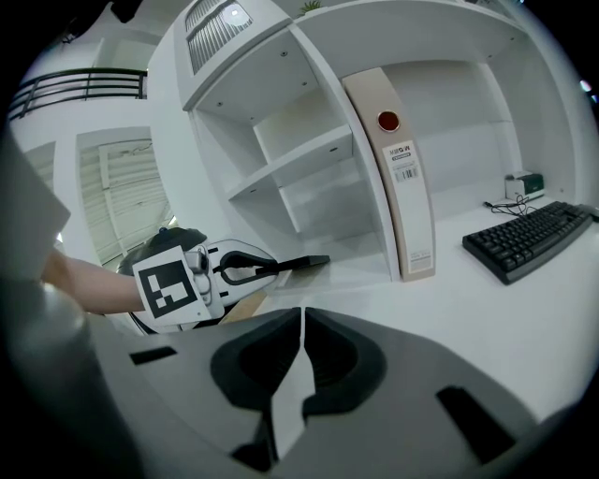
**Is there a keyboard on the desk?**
Yes, a black keyboard is on the right side of the white desk.

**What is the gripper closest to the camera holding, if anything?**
Nothing that I can see

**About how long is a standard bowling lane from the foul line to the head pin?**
It is about 18 metres, or 60 feet, long.

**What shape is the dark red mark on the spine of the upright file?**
It is round, like a small disc.

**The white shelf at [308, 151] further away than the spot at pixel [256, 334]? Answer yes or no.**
Yes

